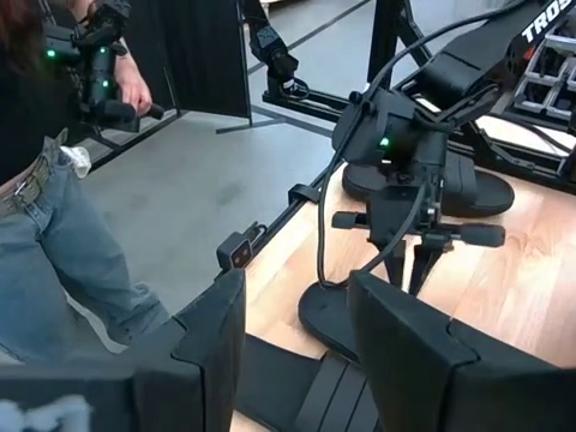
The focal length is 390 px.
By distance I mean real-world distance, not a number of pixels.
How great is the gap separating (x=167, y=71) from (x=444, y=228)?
2.551 m

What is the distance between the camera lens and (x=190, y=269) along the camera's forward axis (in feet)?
5.749

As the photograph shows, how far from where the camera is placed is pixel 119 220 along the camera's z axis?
2.013 metres

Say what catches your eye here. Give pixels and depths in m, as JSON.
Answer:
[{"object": "table", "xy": [557, 267], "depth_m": 0.571}]

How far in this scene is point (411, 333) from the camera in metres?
0.072

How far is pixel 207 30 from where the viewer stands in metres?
2.227

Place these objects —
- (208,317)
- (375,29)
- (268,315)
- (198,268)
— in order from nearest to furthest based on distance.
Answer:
(208,317) → (268,315) → (375,29) → (198,268)

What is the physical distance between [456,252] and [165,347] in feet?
1.966

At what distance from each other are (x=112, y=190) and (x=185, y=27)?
3.497 feet

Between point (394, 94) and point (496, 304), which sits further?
point (496, 304)

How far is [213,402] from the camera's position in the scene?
65 mm

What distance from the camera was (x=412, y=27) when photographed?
665 millimetres

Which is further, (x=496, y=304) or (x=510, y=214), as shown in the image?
(x=510, y=214)

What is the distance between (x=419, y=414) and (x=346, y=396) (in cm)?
36.2

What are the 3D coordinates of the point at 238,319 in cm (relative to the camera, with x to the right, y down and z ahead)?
(-1.1, 2.4, 8.7)

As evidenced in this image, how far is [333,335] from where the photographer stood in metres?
0.479

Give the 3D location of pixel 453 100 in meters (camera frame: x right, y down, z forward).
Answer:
(0.164, -0.116, 0.400)

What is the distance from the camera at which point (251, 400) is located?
423 millimetres
